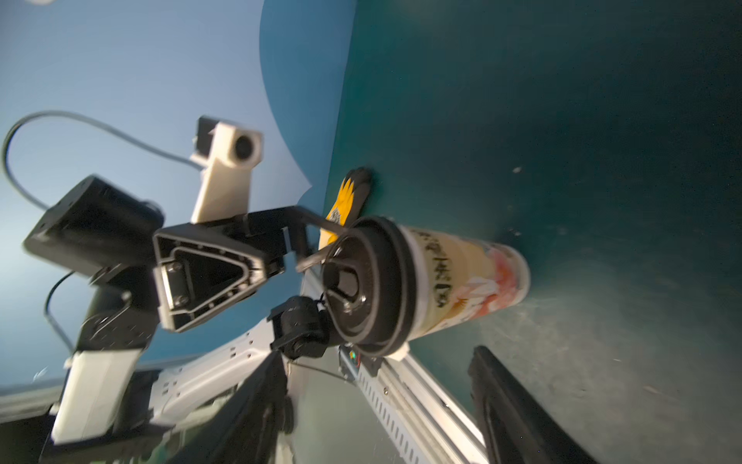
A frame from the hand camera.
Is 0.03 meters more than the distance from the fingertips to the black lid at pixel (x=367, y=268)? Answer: nope
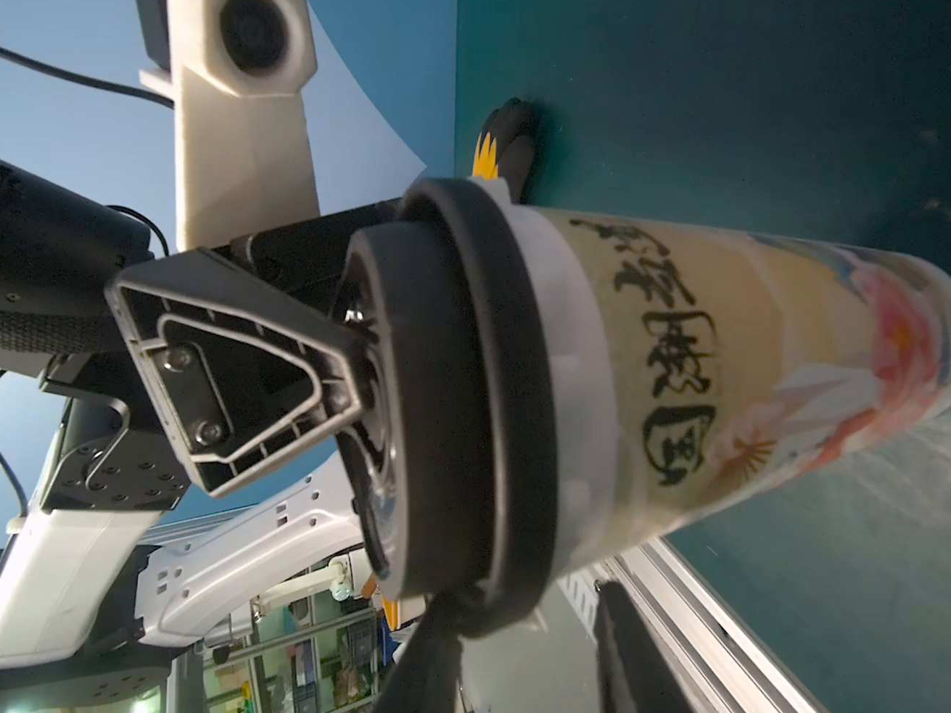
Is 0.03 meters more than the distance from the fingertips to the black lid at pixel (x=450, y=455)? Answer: nope
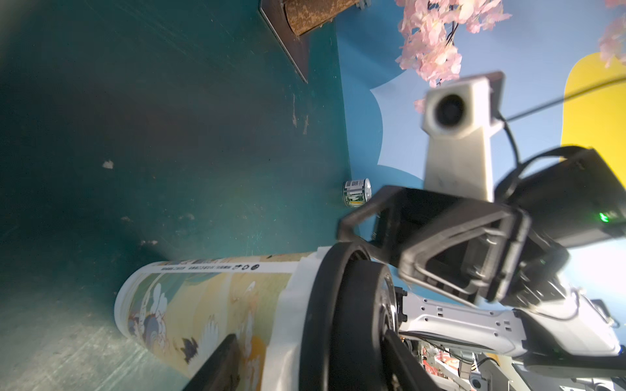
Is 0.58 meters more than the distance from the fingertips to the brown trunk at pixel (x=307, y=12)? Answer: yep
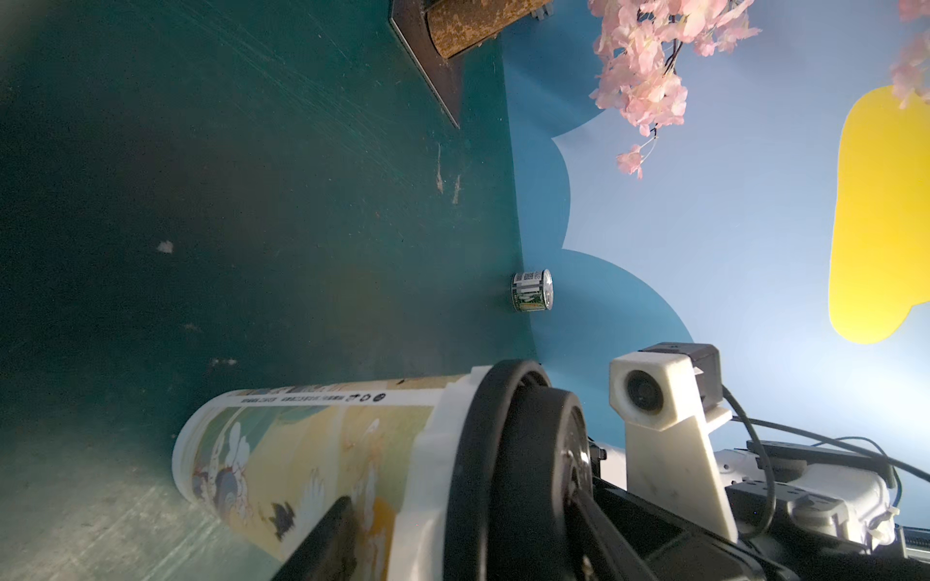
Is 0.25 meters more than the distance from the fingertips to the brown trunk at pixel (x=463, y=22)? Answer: nope
